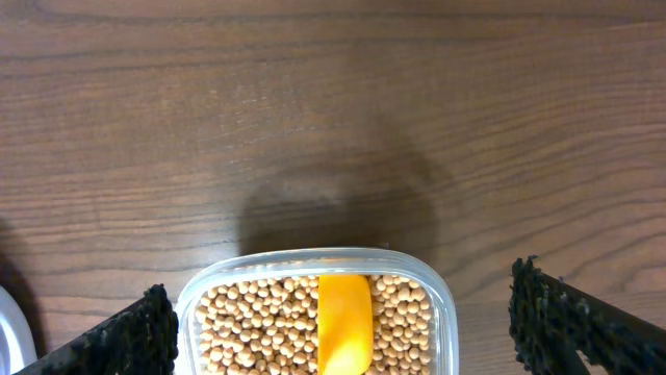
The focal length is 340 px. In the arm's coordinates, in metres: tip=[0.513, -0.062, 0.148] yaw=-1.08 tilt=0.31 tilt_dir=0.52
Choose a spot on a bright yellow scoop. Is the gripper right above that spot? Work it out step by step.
Bright yellow scoop: at (346, 303)
Where the gripper would land: (333, 209)
Gap right in the image: about 0.008 m
Gap up in the image: about -0.042 m
Image right, in the arm's axes = (cos(yaw), sin(yaw)) = (cos(-1.08), sin(-1.08)) = (0.471, -0.882)
Image up, in the arm's axes = (-sin(yaw), cos(yaw)) = (0.882, 0.471)
Move = gap right * image right + gap up * image up = 0.008 * (0.471, -0.882) + (-0.042) * (0.882, 0.471) = (-0.033, -0.027) m
Goal = tip + move = (0.513, -0.062) + (-0.033, -0.027) = (0.480, -0.089) m
Length of the move = sqrt((-0.033)^2 + (-0.027)^2) = 0.043 m
Lined up (within 0.02 m)? 0.043 >= 0.02, so no
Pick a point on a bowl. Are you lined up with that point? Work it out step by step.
Bowl: at (329, 260)
Where the gripper would land: (333, 209)
Gap right in the image: about -0.001 m
Gap up in the image: about -0.015 m
Image right, in the arm's axes = (cos(yaw), sin(yaw)) = (cos(-1.08), sin(-1.08)) = (0.471, -0.882)
Image up, in the arm's axes = (-sin(yaw), cos(yaw)) = (0.882, 0.471)
Move = gap right * image right + gap up * image up = -0.001 * (0.471, -0.882) + (-0.015) * (0.882, 0.471) = (-0.014, -0.006) m
Goal = tip + move = (0.513, -0.062) + (-0.014, -0.006) = (0.499, -0.068) m
Length of the move = sqrt((-0.014)^2 + (-0.006)^2) = 0.015 m
Lined up (within 0.02 m)? 0.015 < 0.02, so yes
